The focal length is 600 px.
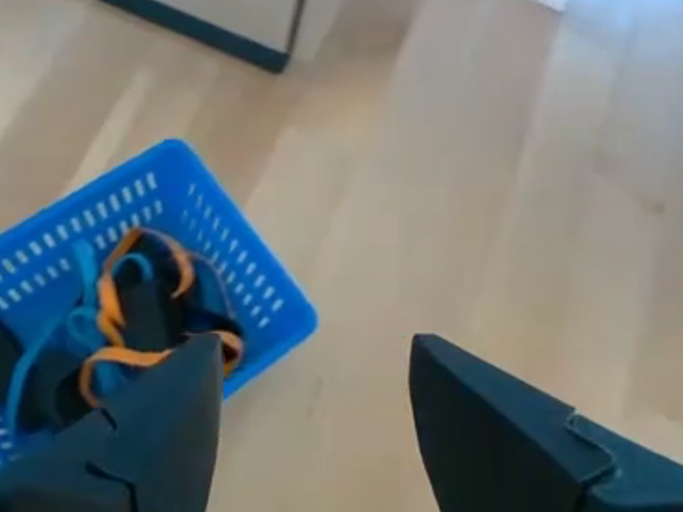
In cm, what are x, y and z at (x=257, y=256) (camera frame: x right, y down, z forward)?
(-3.8, 0.0, 27.1)

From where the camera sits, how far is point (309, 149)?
35.8cm

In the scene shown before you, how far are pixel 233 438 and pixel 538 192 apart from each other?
9.17 inches

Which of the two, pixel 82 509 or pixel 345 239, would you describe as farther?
pixel 345 239

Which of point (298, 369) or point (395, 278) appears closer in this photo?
point (298, 369)

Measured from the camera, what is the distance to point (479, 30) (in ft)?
1.37

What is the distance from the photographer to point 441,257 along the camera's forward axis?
1.162 feet

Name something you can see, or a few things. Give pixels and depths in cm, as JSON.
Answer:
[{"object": "blue plastic tray", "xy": [95, 319], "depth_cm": 26.9}]

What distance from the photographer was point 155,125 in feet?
1.11

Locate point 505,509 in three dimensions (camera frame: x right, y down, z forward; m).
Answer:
(0.019, 0.030, 0.075)

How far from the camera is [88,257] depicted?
0.885 ft

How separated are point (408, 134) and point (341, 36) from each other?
80mm

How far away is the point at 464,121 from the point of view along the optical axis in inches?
15.36

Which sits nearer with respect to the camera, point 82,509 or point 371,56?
point 82,509

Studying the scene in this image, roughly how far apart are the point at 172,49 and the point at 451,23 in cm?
18.7

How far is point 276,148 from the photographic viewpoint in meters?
0.35

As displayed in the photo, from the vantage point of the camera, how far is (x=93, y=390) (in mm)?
269

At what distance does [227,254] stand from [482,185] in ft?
0.55
